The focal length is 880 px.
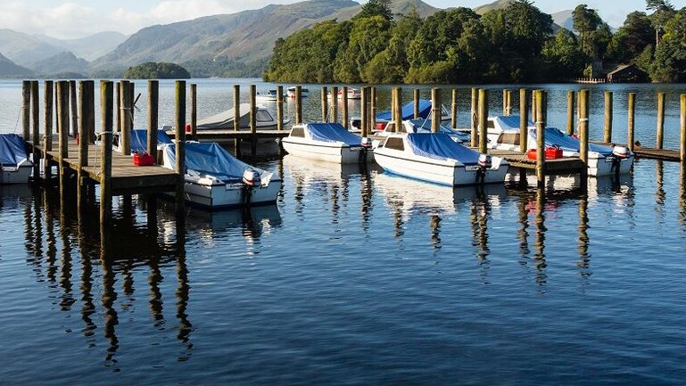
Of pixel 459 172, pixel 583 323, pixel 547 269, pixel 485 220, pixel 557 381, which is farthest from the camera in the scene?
pixel 459 172

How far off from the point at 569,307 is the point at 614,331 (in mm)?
1788

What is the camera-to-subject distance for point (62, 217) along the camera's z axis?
1285 inches

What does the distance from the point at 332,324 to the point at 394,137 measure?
82.7 ft

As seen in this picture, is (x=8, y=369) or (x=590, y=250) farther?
(x=590, y=250)

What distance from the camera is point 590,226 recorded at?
30161 millimetres

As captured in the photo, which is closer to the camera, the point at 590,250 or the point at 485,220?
the point at 590,250

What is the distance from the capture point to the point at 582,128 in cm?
3880

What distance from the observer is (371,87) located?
2230 inches

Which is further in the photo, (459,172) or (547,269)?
(459,172)

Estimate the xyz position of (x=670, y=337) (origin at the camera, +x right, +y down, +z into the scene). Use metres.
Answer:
(6.76, 2.99, 17.98)

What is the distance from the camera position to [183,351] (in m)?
17.7

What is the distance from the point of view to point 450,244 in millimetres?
27518

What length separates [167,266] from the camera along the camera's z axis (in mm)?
25018

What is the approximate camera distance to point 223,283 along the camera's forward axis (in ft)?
75.5

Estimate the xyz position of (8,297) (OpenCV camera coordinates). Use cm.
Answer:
(-818, 255, 2202)

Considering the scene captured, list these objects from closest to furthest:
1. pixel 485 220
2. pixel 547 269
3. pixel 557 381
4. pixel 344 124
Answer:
pixel 557 381 < pixel 547 269 < pixel 485 220 < pixel 344 124

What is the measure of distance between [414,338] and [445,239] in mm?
10476

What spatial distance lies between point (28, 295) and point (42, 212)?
12.4 metres

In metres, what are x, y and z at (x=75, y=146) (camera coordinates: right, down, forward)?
(-12.64, -2.20, 42.21)

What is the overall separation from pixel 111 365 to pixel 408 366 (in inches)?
223

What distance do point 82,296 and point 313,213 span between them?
1276cm

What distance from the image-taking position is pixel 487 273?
23.7 metres
